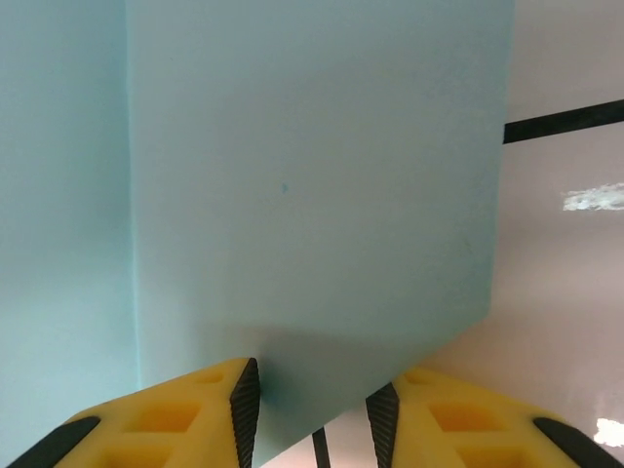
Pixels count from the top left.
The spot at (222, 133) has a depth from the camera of 4 inches.
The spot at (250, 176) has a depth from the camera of 4 inches.
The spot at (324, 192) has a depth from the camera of 3 inches.
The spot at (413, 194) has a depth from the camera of 3 inches.
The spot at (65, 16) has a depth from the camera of 4 inches.
